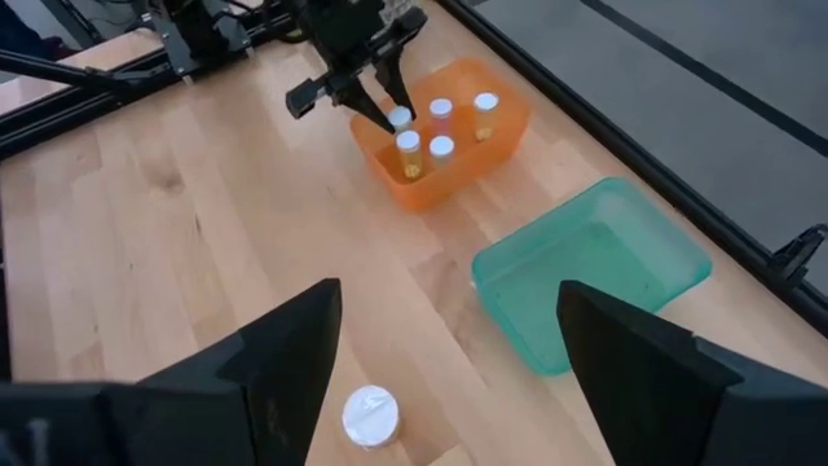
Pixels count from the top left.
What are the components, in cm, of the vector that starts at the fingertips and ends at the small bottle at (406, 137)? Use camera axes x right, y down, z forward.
(-1.8, -12.7, 37.9)
